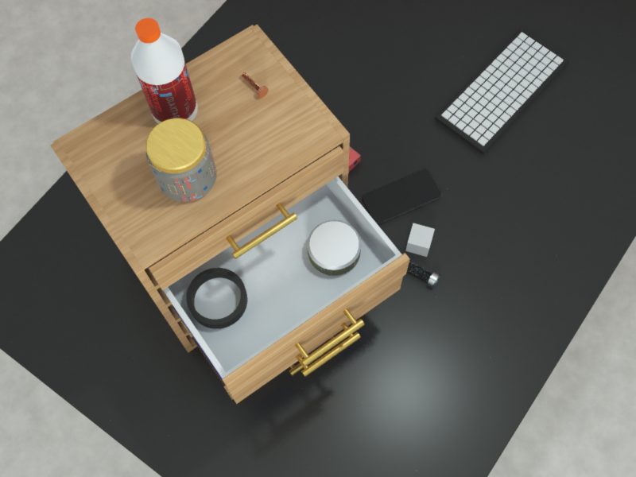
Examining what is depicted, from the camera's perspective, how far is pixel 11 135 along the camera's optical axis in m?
2.65

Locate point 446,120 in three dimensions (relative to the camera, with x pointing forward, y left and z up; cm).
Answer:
(166.3, -26.9, 24.8)

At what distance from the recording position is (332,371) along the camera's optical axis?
58.07 inches

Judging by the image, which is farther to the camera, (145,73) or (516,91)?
(516,91)

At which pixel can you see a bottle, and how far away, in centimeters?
[162, 73], 105.1 centimeters

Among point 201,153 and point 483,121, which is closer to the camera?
point 201,153

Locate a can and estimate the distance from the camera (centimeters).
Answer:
[334,247], 124.1 centimeters

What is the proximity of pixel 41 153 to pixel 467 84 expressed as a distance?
1546 mm

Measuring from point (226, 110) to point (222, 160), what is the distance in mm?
86

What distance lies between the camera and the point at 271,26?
1.78 meters

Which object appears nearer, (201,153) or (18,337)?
(201,153)

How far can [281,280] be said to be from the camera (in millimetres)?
1259

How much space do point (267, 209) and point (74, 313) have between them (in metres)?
0.56

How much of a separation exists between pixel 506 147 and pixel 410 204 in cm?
24.5

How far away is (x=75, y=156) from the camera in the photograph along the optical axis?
116.2cm

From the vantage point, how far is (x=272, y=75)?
1.21 metres

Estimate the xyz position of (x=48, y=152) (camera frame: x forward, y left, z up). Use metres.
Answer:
(2.626, 0.895, 0.286)

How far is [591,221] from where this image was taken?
1.58 metres

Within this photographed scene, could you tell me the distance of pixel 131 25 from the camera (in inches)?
111.05
